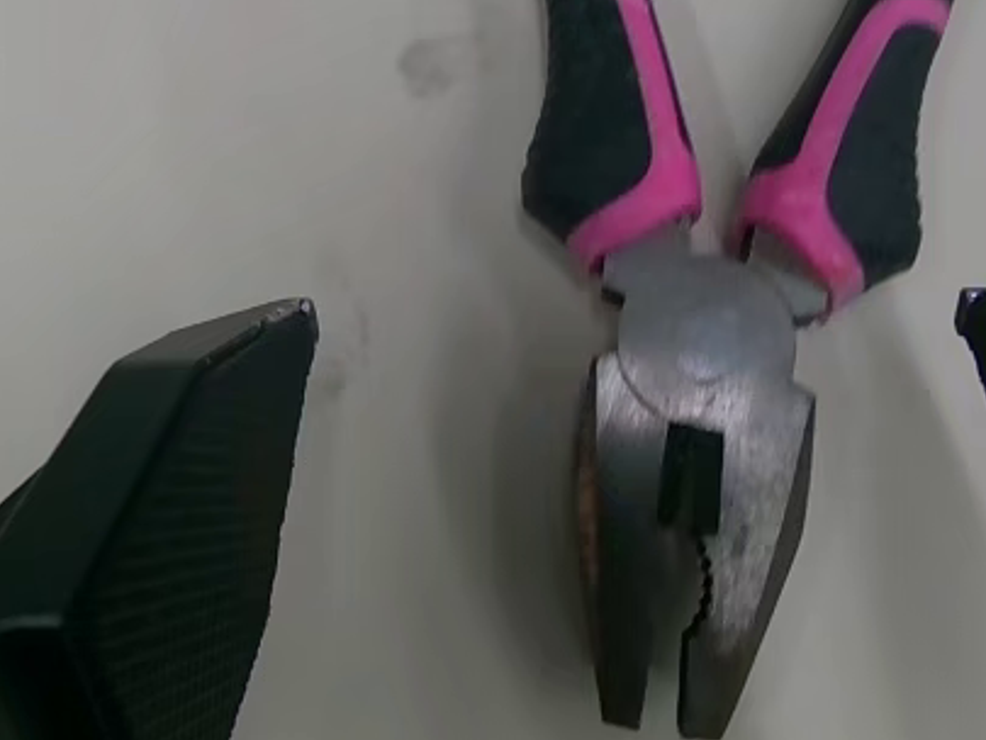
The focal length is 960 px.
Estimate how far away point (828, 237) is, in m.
0.117
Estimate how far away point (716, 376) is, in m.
0.111
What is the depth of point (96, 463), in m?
0.064
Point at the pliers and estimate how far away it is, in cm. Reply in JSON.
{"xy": [695, 415], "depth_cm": 10.9}
